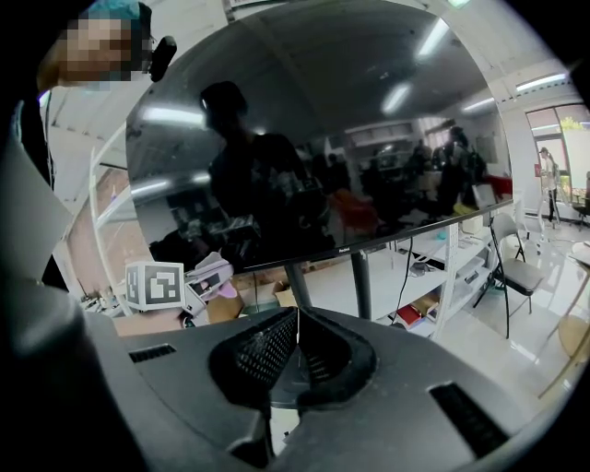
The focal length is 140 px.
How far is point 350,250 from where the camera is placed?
26.3 cm

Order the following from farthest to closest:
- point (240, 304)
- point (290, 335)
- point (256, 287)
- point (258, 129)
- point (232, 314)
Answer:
1. point (256, 287)
2. point (240, 304)
3. point (232, 314)
4. point (258, 129)
5. point (290, 335)

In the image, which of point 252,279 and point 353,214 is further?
point 252,279

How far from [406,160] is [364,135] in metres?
0.09

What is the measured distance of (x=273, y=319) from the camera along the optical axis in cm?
8.3

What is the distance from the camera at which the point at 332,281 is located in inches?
37.19

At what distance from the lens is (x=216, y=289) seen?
25.8 cm

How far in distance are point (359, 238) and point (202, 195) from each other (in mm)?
349

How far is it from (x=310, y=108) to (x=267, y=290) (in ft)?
3.54

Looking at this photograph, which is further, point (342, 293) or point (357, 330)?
point (342, 293)

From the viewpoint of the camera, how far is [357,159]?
0.686 feet

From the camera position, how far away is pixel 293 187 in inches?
9.47

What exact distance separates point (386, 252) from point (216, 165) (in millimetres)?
1282

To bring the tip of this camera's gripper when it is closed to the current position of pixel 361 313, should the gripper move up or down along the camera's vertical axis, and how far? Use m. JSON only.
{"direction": "down", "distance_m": 0.226}

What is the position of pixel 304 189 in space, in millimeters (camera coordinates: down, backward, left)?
(-85, -239, -12)

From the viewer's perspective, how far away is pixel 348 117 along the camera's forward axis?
185 mm

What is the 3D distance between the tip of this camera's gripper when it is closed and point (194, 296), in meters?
0.18

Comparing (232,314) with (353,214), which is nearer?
(353,214)

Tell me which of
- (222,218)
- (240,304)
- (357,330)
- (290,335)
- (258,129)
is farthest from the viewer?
(240,304)

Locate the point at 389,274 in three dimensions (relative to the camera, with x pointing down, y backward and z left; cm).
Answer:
(23.9, -78.1, -58.6)

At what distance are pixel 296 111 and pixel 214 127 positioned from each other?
0.17 metres

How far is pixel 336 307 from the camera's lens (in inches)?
26.97

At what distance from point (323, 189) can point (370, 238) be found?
12.9 centimetres

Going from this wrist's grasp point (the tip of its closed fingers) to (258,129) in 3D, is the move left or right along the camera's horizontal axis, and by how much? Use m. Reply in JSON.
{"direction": "left", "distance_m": 0.064}

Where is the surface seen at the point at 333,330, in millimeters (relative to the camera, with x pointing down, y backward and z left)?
(54, -70, -20)

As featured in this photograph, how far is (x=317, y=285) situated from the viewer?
955mm

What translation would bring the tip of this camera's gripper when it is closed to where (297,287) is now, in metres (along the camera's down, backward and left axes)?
(0.110, -0.330, -0.005)
